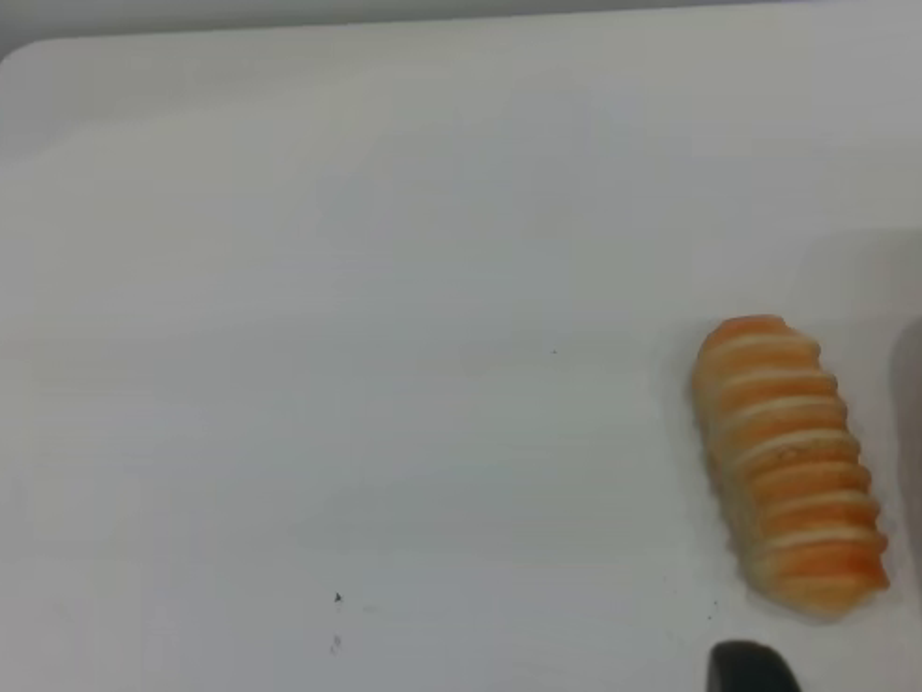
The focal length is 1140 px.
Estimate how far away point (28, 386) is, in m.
0.561
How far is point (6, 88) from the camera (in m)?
0.652
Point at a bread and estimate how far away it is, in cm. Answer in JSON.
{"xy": [792, 470], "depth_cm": 49.3}
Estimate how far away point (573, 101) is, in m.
0.646
